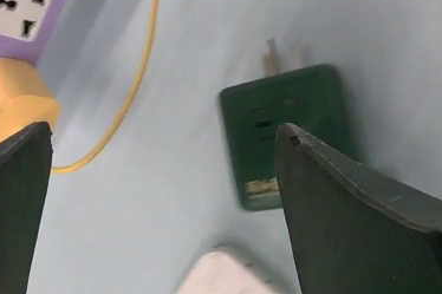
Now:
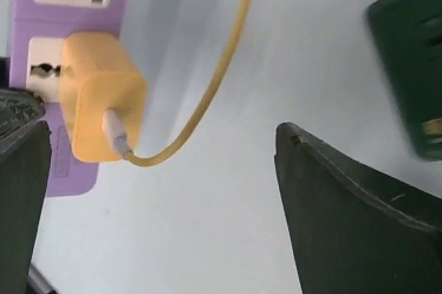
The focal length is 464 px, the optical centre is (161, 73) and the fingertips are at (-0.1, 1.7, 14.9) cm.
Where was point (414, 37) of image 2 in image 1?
[247, 119]
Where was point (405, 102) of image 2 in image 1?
[237, 166]
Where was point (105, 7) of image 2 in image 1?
[31, 42]
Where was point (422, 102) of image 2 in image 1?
[247, 167]
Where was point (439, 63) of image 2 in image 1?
[261, 141]
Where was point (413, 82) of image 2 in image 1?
[239, 153]
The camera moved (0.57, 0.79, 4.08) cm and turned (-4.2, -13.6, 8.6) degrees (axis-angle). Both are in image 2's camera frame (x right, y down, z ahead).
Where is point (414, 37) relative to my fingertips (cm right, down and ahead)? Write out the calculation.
Match in image 1: (247, 119)
Lens distortion: too large to triangulate
Depth ≈ 15.6 cm
Right of the camera ≈ 8.7 cm
Down from the camera ≈ -1.2 cm
Offset = (right, down, depth) − fingertips = (8.7, -1.2, 15.6) − (-0.1, 1.7, 14.9) = (8.8, -2.9, 0.7) cm
Between the fingers? no
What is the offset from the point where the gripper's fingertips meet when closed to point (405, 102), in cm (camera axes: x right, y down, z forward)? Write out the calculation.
Match in image 1: (237, 166)
Lens distortion: too large to triangulate
Depth ≈ 15.8 cm
Right of the camera ≈ 8.5 cm
Down from the camera ≈ 1.0 cm
Offset = (right, down, depth) − fingertips = (8.5, 1.0, 15.8) − (-0.1, 1.7, 14.9) = (8.6, -0.7, 0.9) cm
Between the fingers? no
